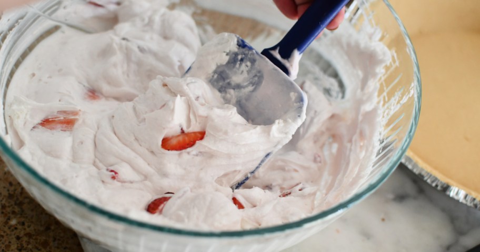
For this image, determine the depth of the red strawberry piece at (60, 121). Answer in a sentence.
It's roughly 15.7 inches from the lens.
